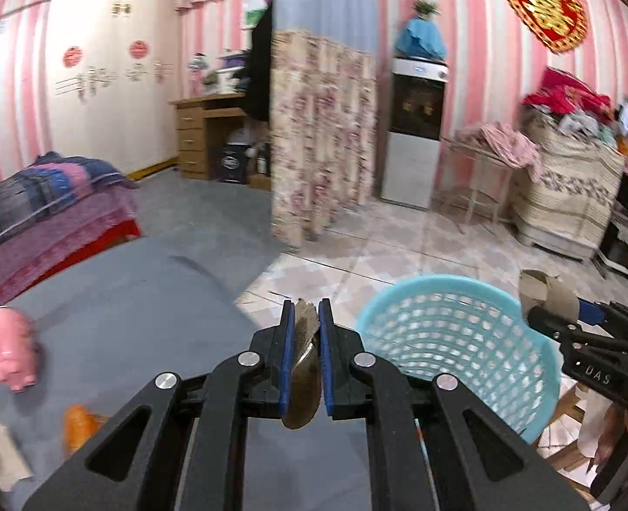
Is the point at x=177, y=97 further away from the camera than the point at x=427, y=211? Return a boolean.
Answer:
true
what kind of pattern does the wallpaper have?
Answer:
it has pink and white vertical stripes.
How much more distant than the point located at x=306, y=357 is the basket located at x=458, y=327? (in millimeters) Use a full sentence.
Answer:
The extra depth of the basket located at x=458, y=327 over the point located at x=306, y=357 is 245 mm.
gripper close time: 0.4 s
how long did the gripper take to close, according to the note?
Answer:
the note gives a gripper close time of 0.4 s.
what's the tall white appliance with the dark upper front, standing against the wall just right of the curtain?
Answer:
looks like a water dispenser
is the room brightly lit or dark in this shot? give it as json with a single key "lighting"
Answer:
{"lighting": "bright"}
